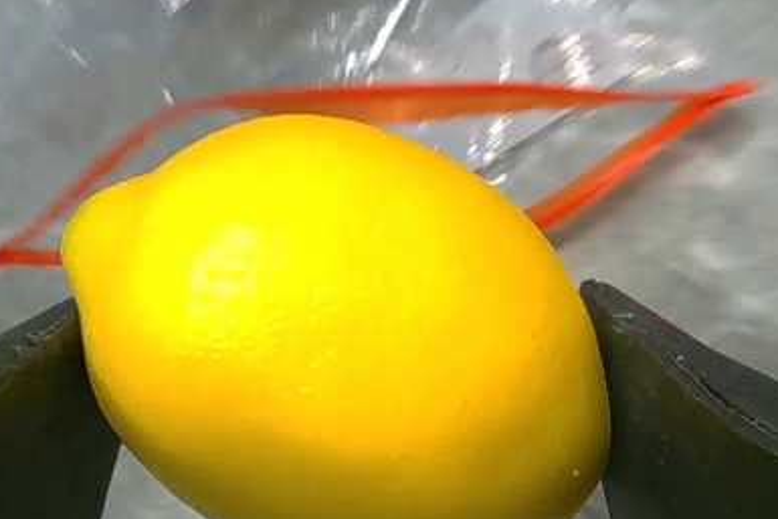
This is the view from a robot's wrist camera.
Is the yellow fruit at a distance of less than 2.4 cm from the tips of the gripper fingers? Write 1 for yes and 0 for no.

0

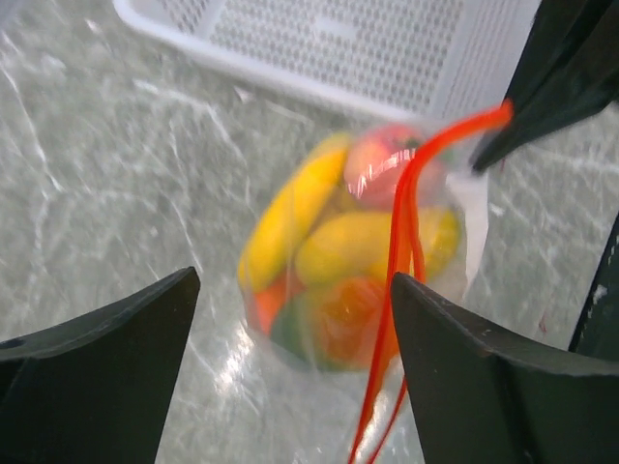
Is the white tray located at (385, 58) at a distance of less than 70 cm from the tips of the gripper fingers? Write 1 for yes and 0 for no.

1

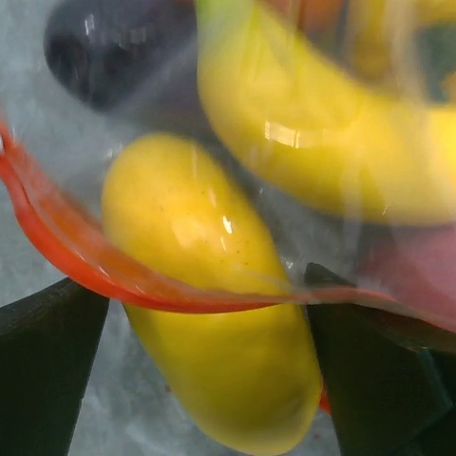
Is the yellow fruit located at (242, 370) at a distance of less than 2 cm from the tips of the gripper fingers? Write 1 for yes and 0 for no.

0

